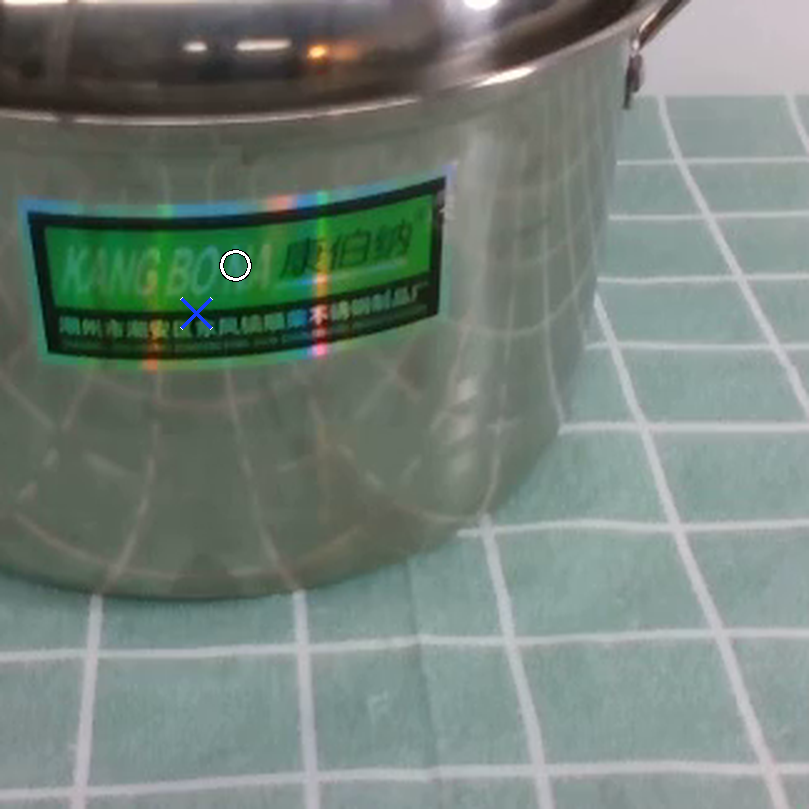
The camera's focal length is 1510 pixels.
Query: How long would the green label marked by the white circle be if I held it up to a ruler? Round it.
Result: 8 cm
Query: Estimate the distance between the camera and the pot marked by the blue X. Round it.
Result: 31 cm
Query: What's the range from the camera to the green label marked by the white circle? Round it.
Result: 30 cm
